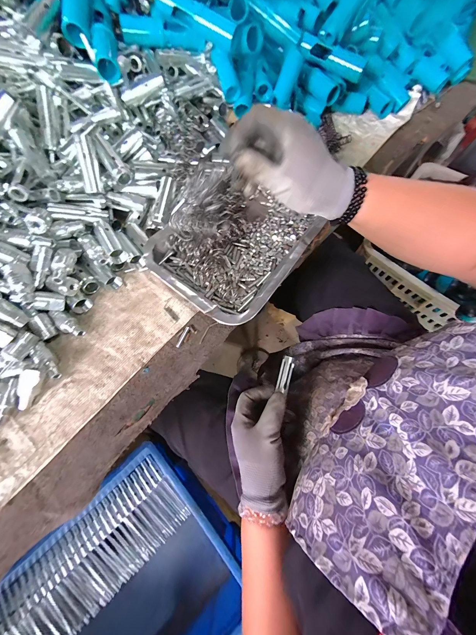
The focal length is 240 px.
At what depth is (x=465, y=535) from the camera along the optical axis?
0.446 feet

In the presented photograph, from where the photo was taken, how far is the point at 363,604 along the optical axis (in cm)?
14.5

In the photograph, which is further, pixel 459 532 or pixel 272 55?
pixel 272 55

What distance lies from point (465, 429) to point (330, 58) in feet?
1.846

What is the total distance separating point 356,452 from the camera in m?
0.201

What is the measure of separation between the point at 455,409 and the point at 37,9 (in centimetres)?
63.2

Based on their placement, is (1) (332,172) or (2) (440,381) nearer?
(2) (440,381)

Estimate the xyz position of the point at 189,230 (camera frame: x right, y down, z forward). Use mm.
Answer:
(-69, -125, 338)

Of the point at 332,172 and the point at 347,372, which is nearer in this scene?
the point at 332,172

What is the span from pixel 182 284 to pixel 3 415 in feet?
0.827

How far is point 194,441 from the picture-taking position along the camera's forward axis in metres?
0.367

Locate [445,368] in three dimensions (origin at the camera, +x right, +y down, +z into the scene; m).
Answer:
(0.175, 0.043, 0.201)

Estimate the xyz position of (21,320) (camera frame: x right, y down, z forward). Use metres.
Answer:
(-0.260, 0.003, 0.285)

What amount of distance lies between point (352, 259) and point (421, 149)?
25.4cm

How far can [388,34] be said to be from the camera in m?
0.425

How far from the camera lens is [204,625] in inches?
14.75

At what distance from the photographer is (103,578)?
41.1cm

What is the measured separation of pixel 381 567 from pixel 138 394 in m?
0.260

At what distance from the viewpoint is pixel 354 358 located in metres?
0.388

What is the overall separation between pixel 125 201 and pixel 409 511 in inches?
17.97

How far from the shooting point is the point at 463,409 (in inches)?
6.86

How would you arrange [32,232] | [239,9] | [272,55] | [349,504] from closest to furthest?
1. [349,504]
2. [32,232]
3. [239,9]
4. [272,55]

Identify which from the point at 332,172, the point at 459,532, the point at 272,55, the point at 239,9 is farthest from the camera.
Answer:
the point at 272,55
